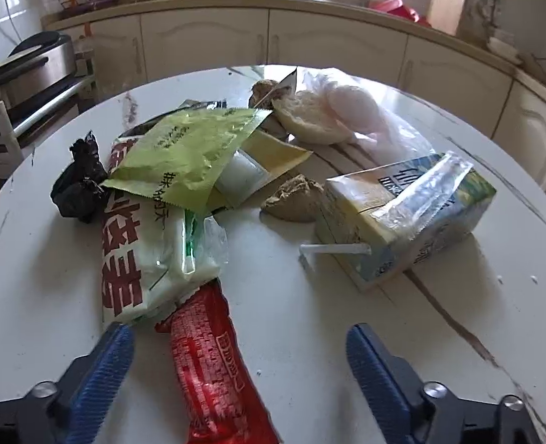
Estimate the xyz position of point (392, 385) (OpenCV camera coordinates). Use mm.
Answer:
(35, 44, 73)

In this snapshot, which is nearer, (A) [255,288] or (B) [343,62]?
(A) [255,288]

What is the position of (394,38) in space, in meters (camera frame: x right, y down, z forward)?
(0.378, -0.554, 0.763)

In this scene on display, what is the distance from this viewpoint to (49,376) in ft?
0.327

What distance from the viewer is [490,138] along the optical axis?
917mm

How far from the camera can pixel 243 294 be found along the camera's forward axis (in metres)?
0.143

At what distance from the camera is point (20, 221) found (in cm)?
16.7

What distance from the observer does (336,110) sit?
0.704 ft

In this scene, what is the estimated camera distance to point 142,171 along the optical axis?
0.493 feet

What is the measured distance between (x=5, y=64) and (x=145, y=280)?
0.821 metres

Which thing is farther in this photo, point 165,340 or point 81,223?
point 81,223

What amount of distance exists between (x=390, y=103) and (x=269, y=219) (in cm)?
26.9

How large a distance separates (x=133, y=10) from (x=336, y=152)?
951mm

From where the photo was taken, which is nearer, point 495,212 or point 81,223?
point 81,223

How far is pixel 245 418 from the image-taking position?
0.297ft

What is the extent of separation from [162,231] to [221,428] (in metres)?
0.089

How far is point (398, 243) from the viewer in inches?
5.05
